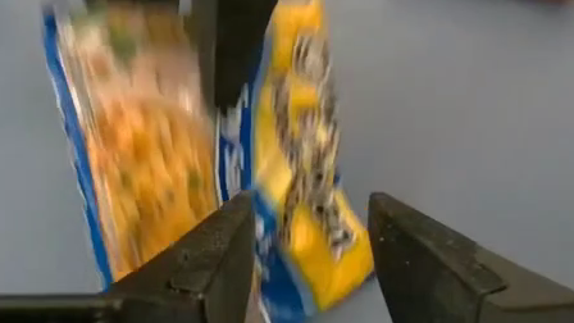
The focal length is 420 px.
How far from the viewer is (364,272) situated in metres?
0.17

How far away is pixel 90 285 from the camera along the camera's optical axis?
16.9 centimetres

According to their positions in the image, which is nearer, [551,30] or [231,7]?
[231,7]

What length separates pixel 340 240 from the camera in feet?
0.53

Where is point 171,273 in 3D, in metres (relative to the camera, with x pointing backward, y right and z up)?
(-0.065, -0.018, -0.017)

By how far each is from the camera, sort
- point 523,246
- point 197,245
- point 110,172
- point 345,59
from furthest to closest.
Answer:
1. point 345,59
2. point 523,246
3. point 110,172
4. point 197,245

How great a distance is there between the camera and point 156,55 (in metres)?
0.13

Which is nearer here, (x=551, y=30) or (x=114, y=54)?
(x=114, y=54)

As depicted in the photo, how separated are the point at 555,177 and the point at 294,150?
14.1 centimetres

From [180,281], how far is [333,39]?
0.678ft

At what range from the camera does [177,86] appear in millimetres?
128

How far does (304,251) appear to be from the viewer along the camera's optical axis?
15.4cm

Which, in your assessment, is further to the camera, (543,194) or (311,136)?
(543,194)

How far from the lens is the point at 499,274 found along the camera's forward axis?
2.58 inches

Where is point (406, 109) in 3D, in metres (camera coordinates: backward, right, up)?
(-0.220, 0.063, 0.028)

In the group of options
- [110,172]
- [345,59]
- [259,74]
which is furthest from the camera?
[345,59]

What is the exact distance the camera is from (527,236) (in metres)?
0.19

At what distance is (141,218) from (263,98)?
0.06 meters

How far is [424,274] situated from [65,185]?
0.17 meters

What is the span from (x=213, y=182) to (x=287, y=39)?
0.188 ft

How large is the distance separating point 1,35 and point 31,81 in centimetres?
4.6

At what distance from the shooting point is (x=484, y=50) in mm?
245

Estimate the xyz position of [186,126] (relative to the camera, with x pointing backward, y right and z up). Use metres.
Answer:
(-0.127, -0.031, 0.011)
